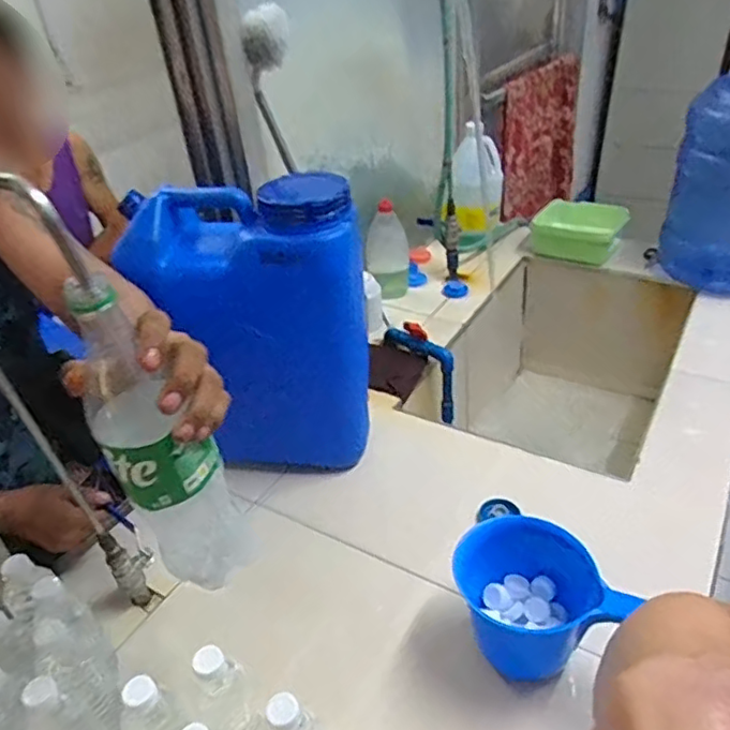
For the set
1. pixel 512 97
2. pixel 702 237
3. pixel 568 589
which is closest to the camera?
pixel 568 589

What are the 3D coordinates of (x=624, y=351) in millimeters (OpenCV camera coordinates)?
(633, -33, 1543)

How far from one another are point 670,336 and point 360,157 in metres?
0.813

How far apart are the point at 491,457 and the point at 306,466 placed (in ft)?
0.981

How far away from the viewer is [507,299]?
1.644 metres

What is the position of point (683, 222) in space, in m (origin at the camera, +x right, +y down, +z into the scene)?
(0.670, -0.300, 1.339)

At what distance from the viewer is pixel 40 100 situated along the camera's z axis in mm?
1423

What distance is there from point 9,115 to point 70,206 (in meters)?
0.243

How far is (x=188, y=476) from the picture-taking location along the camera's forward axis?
0.470 metres

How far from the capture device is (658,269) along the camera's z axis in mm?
1441

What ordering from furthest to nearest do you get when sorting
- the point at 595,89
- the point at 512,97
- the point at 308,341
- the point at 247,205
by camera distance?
1. the point at 595,89
2. the point at 512,97
3. the point at 308,341
4. the point at 247,205

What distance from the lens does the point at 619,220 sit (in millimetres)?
1534

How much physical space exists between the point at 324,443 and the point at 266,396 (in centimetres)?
12.4

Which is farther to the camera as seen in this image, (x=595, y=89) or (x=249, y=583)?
(x=595, y=89)

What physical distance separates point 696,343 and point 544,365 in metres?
0.372

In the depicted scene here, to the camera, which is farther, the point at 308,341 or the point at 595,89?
the point at 595,89

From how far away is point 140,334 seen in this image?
0.429m

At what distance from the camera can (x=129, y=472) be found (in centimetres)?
45.1

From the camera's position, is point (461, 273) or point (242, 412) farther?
point (461, 273)

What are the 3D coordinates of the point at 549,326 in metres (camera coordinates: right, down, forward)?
(0.472, -0.098, 1.617)

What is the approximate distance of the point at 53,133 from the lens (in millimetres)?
1472

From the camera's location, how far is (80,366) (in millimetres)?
430

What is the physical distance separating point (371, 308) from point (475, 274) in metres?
0.300
